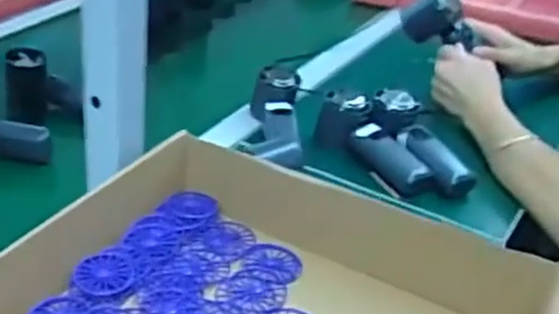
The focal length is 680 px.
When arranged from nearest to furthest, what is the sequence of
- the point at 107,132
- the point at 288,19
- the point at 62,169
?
the point at 107,132, the point at 62,169, the point at 288,19

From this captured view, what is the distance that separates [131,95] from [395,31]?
0.526 meters

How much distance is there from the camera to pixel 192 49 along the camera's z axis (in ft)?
6.292

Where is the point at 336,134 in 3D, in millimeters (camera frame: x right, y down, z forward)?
(60, -24, 809)

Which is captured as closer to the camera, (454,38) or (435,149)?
(435,149)

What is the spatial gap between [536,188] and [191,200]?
34.8 centimetres

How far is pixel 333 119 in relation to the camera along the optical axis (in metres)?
0.809

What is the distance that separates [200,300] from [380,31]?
58.0 centimetres

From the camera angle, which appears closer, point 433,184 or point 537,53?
point 433,184

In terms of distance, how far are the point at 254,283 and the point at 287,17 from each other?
145.0 cm

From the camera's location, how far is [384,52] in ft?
3.336

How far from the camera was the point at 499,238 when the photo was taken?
705mm

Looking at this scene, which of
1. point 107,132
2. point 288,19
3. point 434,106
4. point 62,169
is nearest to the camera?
point 107,132

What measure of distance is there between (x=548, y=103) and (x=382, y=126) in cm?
37.3

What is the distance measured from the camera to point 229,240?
2.072 feet

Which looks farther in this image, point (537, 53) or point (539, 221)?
point (537, 53)

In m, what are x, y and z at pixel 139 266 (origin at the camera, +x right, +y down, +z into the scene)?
(-0.122, 0.095, 0.572)

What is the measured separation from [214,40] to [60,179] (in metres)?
1.239

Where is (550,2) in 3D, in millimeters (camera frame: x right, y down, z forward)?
(423, -242, 1233)

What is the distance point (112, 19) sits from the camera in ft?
1.787

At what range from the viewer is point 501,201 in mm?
766

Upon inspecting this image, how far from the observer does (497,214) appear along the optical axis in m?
0.746

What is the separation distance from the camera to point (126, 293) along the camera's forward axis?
1.798 ft
